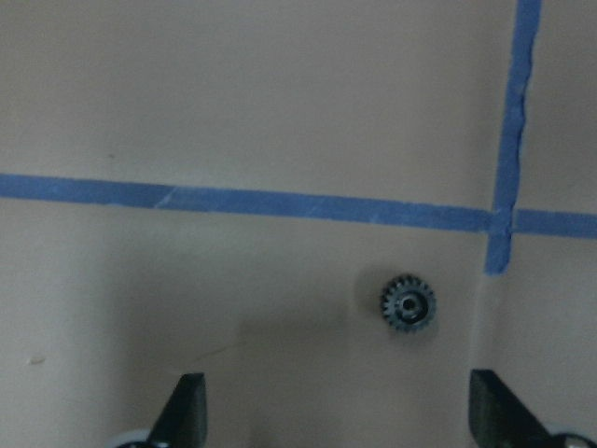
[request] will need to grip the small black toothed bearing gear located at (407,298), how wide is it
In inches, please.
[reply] ~0.9 inches
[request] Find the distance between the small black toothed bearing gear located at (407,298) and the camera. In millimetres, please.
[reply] ~177 millimetres
